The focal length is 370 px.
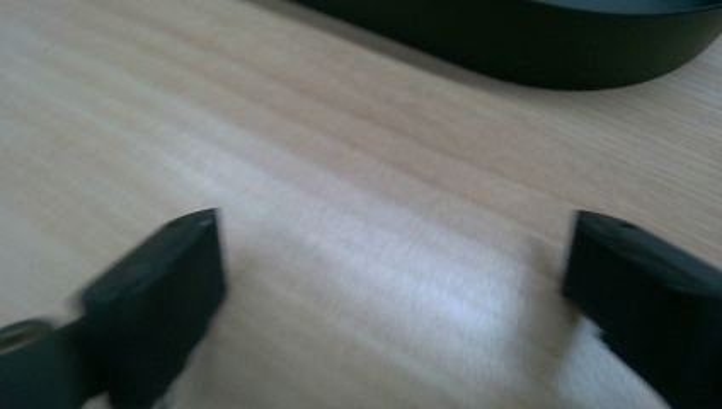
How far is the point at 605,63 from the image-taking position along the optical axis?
0.114m

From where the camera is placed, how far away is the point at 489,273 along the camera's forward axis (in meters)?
0.100

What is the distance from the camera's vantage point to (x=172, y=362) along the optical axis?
0.205 ft

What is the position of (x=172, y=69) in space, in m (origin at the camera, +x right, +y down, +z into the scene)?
(-0.065, -0.047, 0.128)

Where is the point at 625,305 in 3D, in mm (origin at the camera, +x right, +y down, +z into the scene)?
(50, 19, 69)

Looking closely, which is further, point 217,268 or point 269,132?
point 269,132

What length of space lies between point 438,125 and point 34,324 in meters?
0.106

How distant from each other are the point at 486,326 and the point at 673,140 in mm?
87

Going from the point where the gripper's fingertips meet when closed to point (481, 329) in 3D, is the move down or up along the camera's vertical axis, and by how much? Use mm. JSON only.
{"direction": "down", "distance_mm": 26}

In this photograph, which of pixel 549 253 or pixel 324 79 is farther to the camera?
pixel 324 79

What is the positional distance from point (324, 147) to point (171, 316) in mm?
69

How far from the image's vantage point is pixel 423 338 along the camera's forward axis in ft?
0.307

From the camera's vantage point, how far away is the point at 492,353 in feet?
0.302

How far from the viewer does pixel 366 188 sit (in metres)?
0.110

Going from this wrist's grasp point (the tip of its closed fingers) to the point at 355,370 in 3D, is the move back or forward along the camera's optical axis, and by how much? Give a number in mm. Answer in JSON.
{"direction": "back", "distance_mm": 22}

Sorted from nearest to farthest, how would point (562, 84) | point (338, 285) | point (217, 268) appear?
1. point (217, 268)
2. point (338, 285)
3. point (562, 84)

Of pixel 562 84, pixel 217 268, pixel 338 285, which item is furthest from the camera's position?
pixel 562 84

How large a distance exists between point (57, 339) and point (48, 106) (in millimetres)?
112

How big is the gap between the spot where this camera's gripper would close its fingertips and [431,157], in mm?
25

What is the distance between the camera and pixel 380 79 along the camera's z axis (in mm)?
126

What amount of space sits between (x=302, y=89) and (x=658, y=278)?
0.351 ft

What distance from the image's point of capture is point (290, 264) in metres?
0.101

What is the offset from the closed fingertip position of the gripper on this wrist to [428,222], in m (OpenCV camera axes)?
(0.011, -0.001, -0.007)

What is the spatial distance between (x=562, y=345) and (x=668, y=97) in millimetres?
93

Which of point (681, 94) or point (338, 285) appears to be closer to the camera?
point (338, 285)

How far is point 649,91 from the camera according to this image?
0.124 m

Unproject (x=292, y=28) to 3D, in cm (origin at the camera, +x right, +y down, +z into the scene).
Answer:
(-2.5, -6.5, 13.6)
